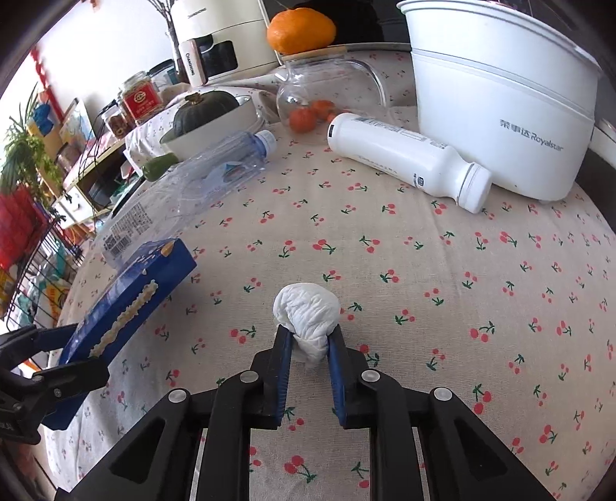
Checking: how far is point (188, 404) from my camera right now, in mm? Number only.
64

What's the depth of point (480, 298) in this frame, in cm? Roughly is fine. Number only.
12

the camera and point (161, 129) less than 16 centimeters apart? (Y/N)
N

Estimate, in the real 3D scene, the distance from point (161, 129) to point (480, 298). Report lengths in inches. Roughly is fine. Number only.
25

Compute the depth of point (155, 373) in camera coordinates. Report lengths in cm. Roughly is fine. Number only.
14

